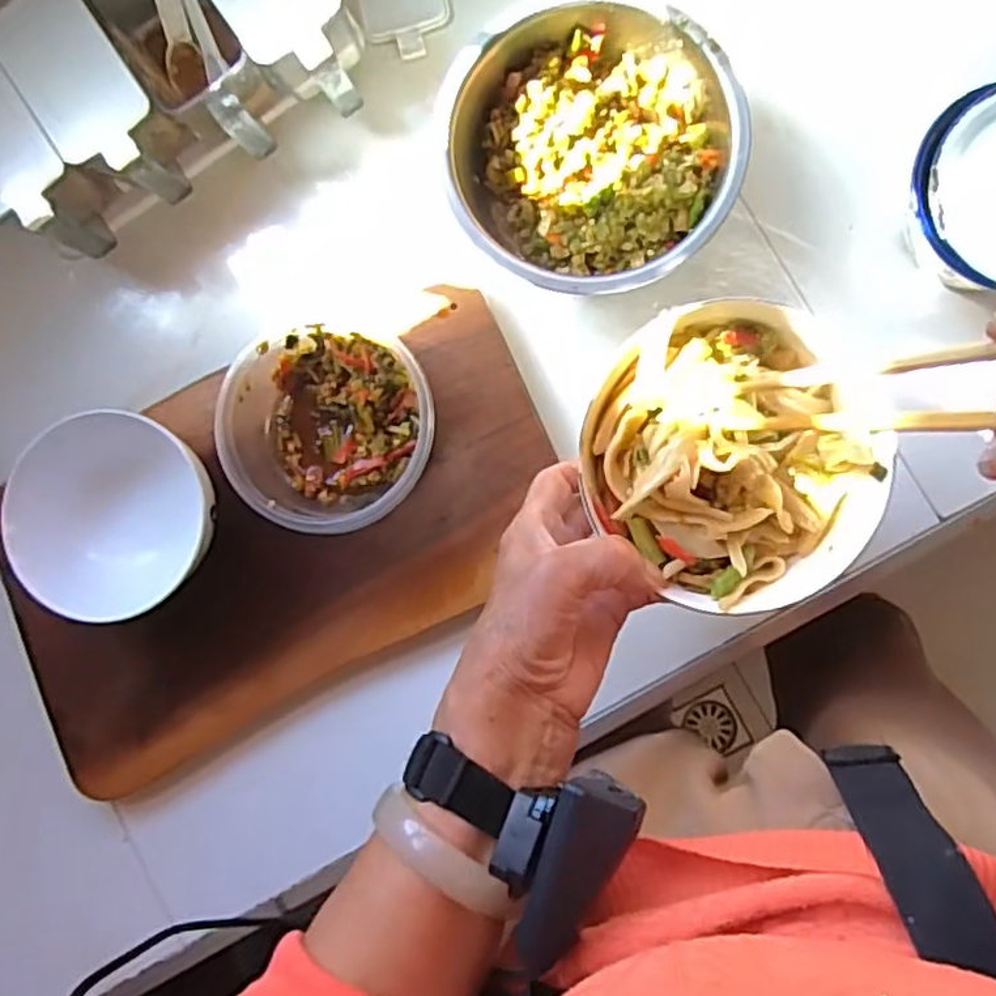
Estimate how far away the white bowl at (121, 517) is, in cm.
49.5
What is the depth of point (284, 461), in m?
0.47
